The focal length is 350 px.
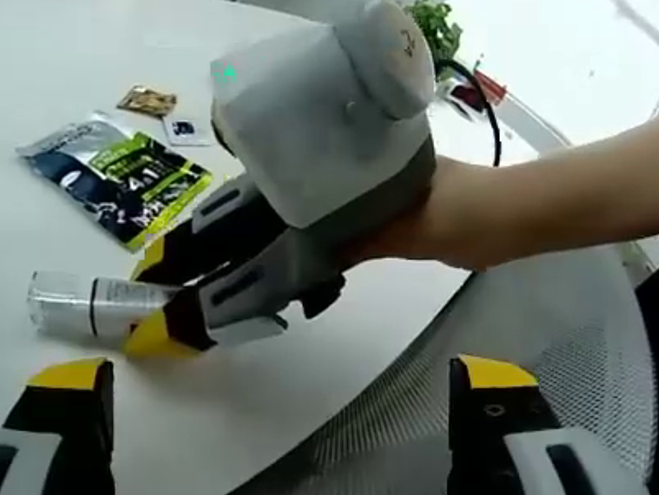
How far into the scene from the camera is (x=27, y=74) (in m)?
0.27

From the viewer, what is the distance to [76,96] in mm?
295

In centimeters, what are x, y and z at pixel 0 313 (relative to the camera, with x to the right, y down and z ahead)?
(-19.5, 4.9, 13.7)

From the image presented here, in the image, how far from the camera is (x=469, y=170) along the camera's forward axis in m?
0.14

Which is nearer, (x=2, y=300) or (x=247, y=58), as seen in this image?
(x=247, y=58)

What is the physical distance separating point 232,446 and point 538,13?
279.8cm

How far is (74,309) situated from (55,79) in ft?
1.14

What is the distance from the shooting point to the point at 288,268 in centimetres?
13.9

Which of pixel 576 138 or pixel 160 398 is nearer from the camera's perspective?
pixel 160 398

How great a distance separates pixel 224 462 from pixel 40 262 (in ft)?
0.57

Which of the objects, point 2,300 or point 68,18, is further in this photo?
point 68,18

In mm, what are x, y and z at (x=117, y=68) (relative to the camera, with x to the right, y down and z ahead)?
(-294, -248, 372)

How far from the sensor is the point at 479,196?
138 mm

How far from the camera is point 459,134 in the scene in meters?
0.92

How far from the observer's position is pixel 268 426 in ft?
0.62

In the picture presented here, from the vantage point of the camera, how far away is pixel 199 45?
557 mm

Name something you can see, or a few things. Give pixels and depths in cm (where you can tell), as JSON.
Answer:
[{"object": "grey mesh chair", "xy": [488, 341]}, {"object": "potted plant", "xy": [431, 20], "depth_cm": 92.1}]

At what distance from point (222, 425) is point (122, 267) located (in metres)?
0.12
